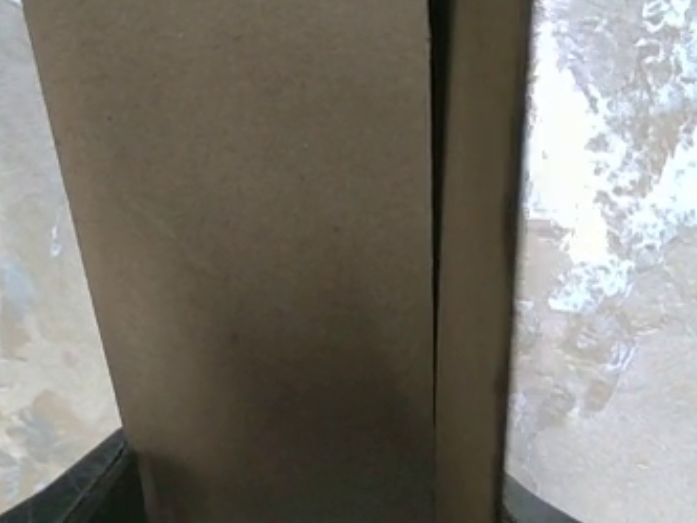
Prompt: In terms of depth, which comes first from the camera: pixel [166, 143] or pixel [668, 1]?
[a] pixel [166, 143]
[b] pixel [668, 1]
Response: a

